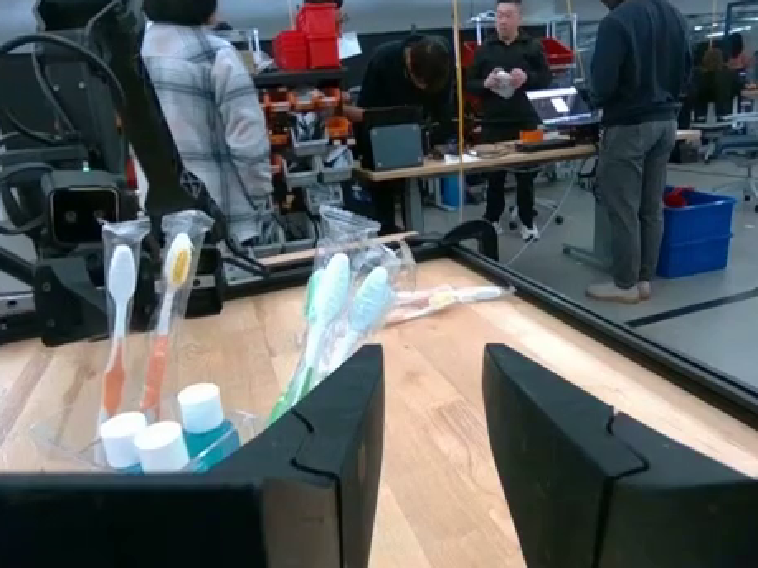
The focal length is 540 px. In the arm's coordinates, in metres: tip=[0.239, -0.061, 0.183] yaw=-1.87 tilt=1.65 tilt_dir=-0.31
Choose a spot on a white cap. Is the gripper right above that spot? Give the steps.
White cap: at (159, 441)
Where the gripper would land: below the image
Error right in the image ≈ -0.128 m
Error up in the image ≈ 0.125 m
Image right, in the arm's axes = (cos(yaw), sin(yaw)) = (cos(-1.87), sin(-1.87)) = (-0.295, -0.956)
Image up, in the arm's axes = (-sin(yaw), cos(yaw)) = (0.956, -0.295)
Move = error right × image right + error up × image up = -0.128 × (-0.295, -0.956) + 0.125 × (0.956, -0.295) = (0.157, 0.085) m
New position = tip + move = (0.239, -0.061) + (0.157, 0.085) = (0.396, 0.024) m
Length of the move = √(0.157² + 0.085²) = 0.179 m
Lined up (within 0.02 m)? 0.179 ≥ 0.02, so no
